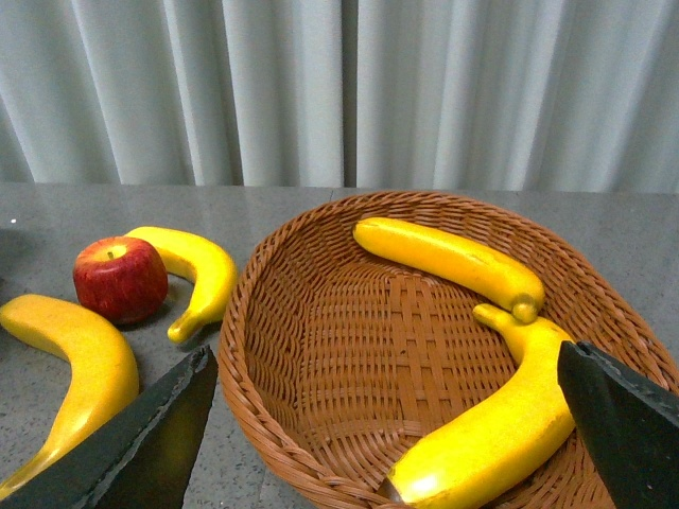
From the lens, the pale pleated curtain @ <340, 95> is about 59.7 centimetres away.
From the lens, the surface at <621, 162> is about 61.4 centimetres away.
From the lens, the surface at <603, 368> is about 8.6 centimetres away.
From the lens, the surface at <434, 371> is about 30.0 centimetres away.
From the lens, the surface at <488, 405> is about 23.4 centimetres away.
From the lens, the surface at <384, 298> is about 37.5 centimetres away.
